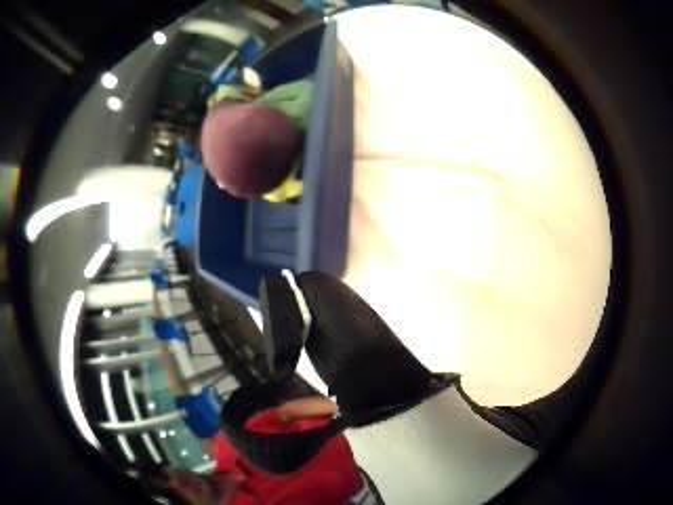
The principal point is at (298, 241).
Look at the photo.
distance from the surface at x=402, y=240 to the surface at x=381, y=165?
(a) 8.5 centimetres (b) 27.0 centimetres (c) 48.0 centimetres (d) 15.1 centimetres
a
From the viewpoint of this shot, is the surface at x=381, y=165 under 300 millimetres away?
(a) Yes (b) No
a
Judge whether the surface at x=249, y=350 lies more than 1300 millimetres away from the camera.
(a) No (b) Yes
b
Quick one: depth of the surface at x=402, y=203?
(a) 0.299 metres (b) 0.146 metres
b
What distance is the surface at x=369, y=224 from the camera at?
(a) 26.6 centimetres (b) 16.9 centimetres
b
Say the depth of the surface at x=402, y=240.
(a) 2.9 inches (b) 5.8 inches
b
